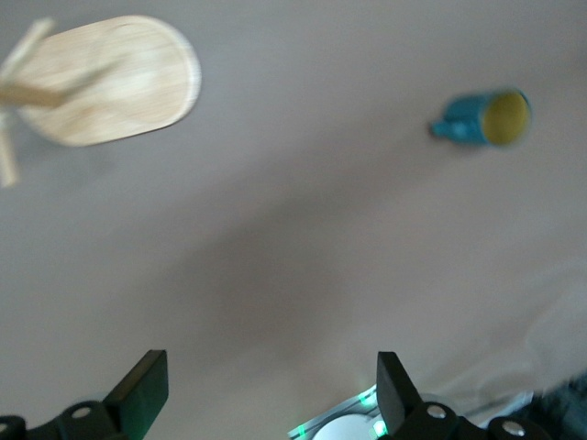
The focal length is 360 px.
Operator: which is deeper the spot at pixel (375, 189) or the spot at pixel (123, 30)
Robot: That's the spot at pixel (375, 189).
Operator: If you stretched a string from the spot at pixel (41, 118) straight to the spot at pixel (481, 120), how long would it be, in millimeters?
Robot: Just about 574 mm.
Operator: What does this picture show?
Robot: It shows a cup and a wooden stand with pegs on a pale surface, seen from above a dark gripper.
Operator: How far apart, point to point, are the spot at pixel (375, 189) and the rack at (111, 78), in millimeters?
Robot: I get 405 mm.
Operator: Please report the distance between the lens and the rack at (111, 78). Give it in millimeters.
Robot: Close to 446 mm.
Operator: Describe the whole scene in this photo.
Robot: A pale surface holds a blue cup lying on its side at the upper right and a light wooden stand with a rounded base and pegs at the upper left. Two dark gripper fingers reach in from the bottom edge, with something lit green between them. The picture is slightly blurry, and a soft shadow falls across the middle.
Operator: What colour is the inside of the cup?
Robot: The inside of the cup is yellow.
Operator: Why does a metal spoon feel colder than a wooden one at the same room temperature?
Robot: Metal conducts heat away from your hand faster than wood does.
